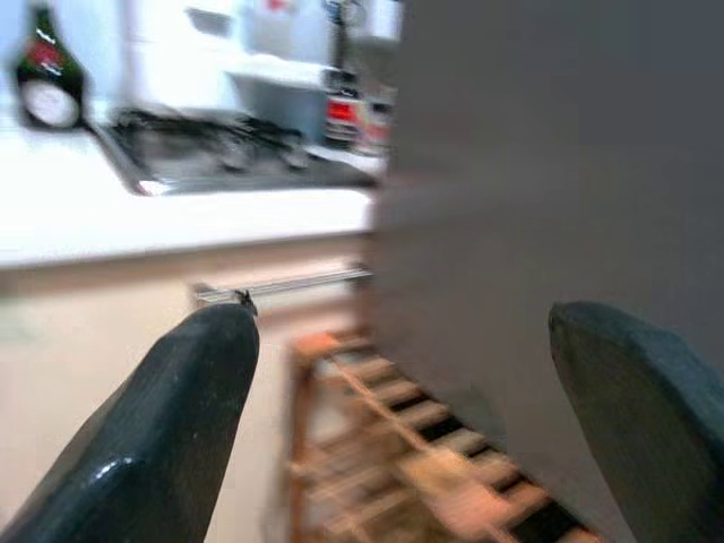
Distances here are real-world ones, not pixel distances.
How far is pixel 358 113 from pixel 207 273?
21.29 inches

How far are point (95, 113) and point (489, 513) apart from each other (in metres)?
0.783

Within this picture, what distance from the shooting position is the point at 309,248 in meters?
0.526

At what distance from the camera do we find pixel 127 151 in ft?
2.024

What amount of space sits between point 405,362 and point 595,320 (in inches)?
14.24

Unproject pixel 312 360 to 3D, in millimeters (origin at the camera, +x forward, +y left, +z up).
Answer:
(530, 60, -101)

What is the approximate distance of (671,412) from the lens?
0.211 ft

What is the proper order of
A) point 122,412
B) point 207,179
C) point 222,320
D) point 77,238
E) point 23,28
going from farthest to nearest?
point 23,28 → point 207,179 → point 77,238 → point 222,320 → point 122,412

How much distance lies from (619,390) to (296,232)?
447mm

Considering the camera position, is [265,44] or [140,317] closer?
[140,317]

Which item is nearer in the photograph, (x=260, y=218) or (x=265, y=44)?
(x=260, y=218)

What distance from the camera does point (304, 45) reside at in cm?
87.9

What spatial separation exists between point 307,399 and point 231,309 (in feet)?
1.501

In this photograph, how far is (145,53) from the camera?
2.206 ft

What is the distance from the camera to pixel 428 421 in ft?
1.379

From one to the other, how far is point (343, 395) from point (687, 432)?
1.525 feet

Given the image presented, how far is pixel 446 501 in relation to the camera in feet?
1.180

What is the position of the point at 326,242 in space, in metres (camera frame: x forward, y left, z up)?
(0.530, 0.044, 0.034)

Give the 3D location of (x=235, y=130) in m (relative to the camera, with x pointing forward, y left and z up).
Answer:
(0.763, 0.213, 0.234)

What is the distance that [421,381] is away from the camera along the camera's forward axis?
0.422m

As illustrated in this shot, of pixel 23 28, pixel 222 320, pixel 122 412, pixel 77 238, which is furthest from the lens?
pixel 23 28

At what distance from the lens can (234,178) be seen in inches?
21.06

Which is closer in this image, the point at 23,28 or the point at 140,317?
the point at 140,317
